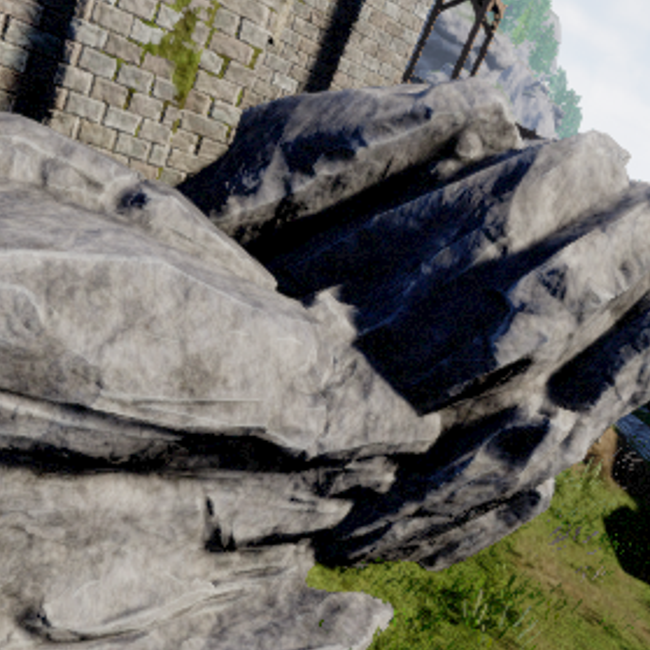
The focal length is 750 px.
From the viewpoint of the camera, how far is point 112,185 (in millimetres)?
6330

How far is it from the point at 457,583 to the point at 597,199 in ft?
17.2

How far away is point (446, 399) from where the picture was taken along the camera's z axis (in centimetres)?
686

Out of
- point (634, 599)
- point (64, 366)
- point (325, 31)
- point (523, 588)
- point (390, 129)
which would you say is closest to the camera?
point (64, 366)

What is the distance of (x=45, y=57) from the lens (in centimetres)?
673

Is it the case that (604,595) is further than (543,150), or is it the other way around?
(604,595)

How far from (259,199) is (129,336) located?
2.80 metres

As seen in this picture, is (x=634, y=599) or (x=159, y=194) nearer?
(x=159, y=194)

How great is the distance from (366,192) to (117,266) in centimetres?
341

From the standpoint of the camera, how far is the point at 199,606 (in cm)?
661

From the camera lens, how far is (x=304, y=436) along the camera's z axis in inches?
231

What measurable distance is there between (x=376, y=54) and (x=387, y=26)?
401mm

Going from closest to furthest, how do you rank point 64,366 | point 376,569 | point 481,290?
point 64,366, point 481,290, point 376,569

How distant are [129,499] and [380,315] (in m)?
2.67

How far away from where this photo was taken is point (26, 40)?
664 centimetres

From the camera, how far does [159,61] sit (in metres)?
6.84

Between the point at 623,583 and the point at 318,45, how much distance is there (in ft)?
32.2

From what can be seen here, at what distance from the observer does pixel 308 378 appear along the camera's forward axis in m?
6.20

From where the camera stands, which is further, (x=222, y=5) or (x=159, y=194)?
(x=222, y=5)

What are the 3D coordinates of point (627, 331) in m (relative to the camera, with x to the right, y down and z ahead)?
(3.21, 0.07, 7.39)

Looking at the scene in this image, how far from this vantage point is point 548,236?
7174mm

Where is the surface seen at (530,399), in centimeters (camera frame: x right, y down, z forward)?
(217, 78, 748)

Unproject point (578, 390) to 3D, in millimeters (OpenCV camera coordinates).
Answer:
(2702, 689, 7473)
